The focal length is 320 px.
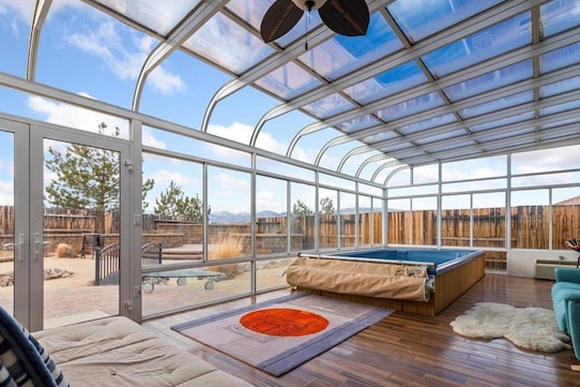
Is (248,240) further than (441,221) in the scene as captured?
No

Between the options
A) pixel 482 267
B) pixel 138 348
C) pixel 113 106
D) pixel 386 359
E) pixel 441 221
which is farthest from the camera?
pixel 441 221

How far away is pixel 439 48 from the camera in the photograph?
148 inches

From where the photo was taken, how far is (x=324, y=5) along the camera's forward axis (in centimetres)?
239

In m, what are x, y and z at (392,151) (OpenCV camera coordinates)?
(2.76, -1.12, 8.60)

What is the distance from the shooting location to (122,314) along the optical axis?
390cm

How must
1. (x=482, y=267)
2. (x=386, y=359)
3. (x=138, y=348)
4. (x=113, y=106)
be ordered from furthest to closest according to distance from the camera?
1. (x=482, y=267)
2. (x=113, y=106)
3. (x=386, y=359)
4. (x=138, y=348)

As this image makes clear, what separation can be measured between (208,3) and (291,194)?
13.6 ft

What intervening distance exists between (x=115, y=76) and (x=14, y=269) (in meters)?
2.39

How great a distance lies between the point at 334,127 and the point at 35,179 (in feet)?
15.9

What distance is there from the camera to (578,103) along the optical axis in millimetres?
5679

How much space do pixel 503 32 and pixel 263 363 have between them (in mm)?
4300

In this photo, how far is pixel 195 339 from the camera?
10.8 ft

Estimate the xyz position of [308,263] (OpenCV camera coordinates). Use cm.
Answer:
(33, 122, 550)

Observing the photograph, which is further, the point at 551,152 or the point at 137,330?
the point at 551,152

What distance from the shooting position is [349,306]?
15.1ft

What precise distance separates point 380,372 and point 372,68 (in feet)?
11.7

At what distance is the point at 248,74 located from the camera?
4.39m

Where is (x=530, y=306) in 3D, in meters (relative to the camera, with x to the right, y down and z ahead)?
(3.46, 1.62, 4.49)

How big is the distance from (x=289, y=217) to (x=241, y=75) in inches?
122

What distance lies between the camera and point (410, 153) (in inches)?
344

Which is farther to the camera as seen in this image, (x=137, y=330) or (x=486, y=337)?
(x=486, y=337)

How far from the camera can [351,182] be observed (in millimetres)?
8866
